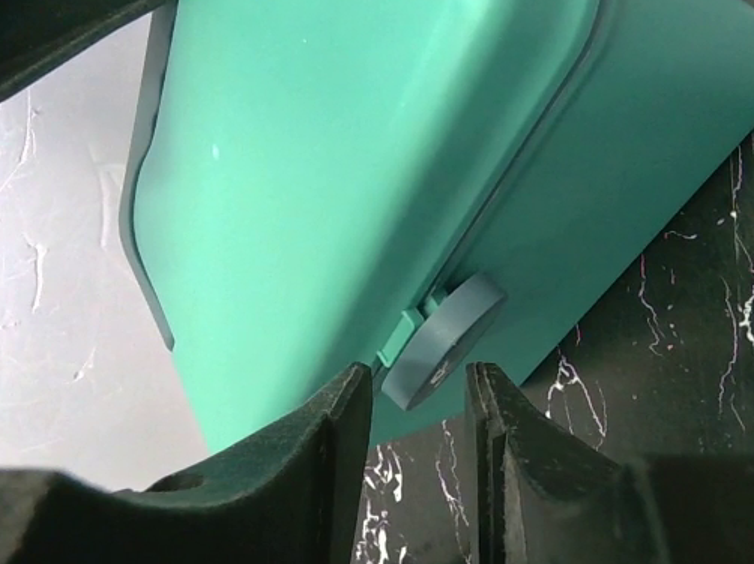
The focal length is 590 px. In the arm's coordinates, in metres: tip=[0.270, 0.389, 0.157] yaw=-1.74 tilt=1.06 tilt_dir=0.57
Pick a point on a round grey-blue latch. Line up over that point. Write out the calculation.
Round grey-blue latch: pixel (463, 317)
Where the gripper would land: (449, 365)
Gap right in the image ≈ 0.001 m
Gap up in the image ≈ 0.012 m
Image right, in the arm's axes = (cos(yaw), sin(yaw)) = (cos(-1.74), sin(-1.74)) = (-0.168, -0.986)
Image up, in the arm's axes = (-sin(yaw), cos(yaw)) = (0.986, -0.168)
Move = gap right × image right + gap up × image up = 0.001 × (-0.168, -0.986) + 0.012 × (0.986, -0.168) = (0.012, -0.003) m
Goal = tip + move = (0.270, 0.389) + (0.012, -0.003) = (0.282, 0.386) m
Length of the move = √(0.012² + (-0.003)²) = 0.012 m
Lined up before the move (within 0.02 m)? 0.012 < 0.02, so yes
